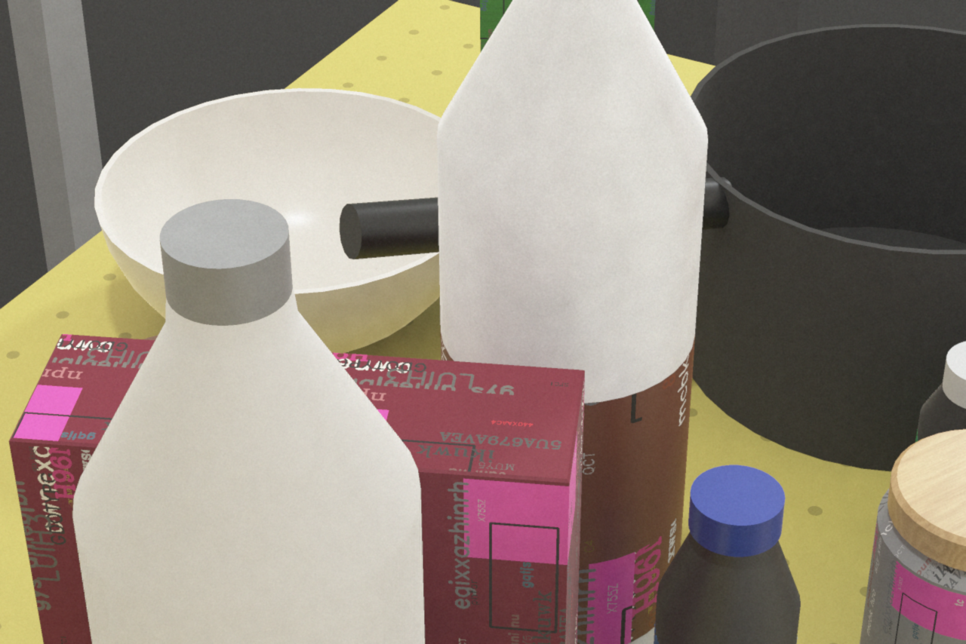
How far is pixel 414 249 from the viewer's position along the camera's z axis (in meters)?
0.818

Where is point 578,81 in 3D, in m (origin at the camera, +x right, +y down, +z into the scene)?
(0.029, -0.074, 0.640)

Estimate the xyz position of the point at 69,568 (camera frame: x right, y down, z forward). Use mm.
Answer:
(-127, 76, 640)

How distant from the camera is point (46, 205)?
2210 mm

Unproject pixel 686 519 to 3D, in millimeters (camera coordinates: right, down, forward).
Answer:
(85, 83, 878)

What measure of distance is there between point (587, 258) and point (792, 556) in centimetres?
25.2

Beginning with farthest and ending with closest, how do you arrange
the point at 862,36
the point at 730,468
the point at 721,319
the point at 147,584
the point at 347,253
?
1. the point at 862,36
2. the point at 721,319
3. the point at 347,253
4. the point at 730,468
5. the point at 147,584

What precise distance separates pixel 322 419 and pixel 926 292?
1.343ft

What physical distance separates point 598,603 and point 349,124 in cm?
37.5

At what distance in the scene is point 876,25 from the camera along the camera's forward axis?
0.996 meters

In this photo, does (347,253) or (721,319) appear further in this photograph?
(721,319)

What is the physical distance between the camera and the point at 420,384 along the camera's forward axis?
2.080 ft

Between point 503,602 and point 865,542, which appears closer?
point 503,602

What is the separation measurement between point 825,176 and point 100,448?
0.590m

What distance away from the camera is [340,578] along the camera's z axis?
19.79 inches

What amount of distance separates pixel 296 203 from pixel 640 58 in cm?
42.5

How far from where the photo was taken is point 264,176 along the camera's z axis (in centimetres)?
104.6

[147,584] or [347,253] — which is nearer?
[147,584]

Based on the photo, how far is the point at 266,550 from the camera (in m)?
0.495

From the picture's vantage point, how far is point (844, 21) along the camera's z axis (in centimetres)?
310.0

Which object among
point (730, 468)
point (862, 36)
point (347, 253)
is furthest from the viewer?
point (862, 36)

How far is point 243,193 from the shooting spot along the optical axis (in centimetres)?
104.2

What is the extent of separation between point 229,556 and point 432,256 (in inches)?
16.97
